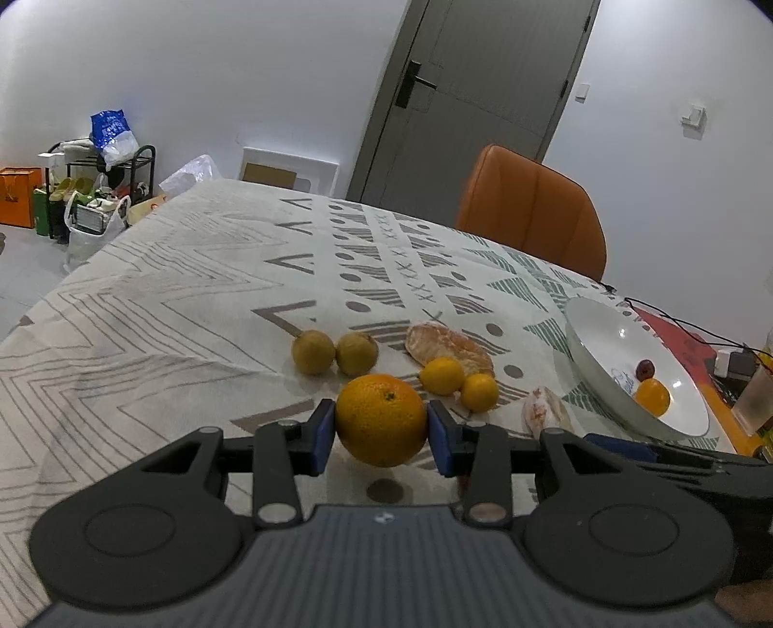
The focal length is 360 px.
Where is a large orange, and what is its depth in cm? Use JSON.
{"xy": [379, 413], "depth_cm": 13.4}
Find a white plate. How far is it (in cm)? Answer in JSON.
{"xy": [608, 345], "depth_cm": 35.5}
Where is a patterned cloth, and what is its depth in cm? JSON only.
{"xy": [170, 336], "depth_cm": 18.8}
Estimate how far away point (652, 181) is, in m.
0.931
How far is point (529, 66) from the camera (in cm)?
131.3
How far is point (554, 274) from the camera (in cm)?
52.7
